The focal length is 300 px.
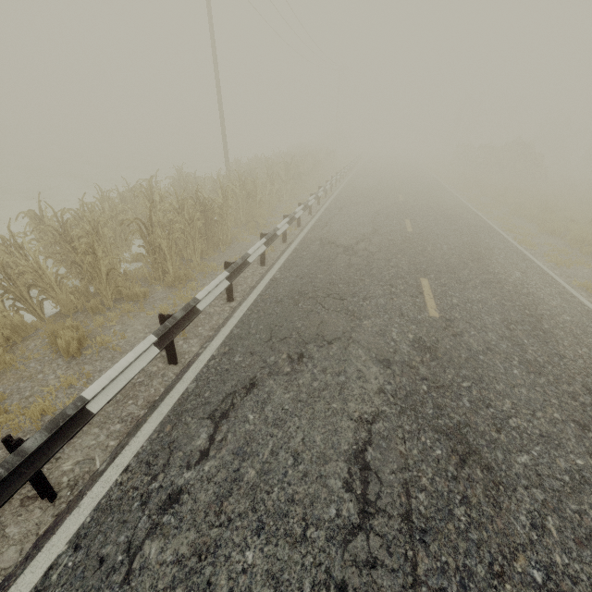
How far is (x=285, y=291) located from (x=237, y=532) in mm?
4445

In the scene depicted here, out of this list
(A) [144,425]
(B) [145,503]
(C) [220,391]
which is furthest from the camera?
(C) [220,391]

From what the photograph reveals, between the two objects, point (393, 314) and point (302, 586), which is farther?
point (393, 314)

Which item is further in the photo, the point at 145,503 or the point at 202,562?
the point at 145,503

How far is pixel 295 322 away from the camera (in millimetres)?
5398

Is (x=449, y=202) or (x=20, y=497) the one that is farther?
(x=449, y=202)

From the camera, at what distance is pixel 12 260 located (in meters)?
5.69

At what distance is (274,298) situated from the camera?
20.3 ft

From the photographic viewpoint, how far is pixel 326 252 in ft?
28.3

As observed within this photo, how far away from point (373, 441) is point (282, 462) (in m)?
1.04

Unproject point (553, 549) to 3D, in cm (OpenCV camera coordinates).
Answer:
(219, 216, 251)

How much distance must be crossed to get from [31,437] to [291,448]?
2.32 metres

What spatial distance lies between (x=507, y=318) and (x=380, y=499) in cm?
471

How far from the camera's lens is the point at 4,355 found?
4.37 m

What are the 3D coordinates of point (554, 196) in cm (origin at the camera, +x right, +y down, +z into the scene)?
(1688, -649, 1933)

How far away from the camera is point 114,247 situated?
808 cm

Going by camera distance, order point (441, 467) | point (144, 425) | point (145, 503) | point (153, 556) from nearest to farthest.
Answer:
point (153, 556) < point (145, 503) < point (441, 467) < point (144, 425)

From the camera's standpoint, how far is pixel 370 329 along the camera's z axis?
5223 mm

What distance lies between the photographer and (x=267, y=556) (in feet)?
7.91

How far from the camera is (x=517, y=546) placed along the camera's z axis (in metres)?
2.52

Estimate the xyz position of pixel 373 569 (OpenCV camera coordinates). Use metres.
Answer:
(0.61, 2.17, 2.35)

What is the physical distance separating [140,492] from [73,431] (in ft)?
2.79
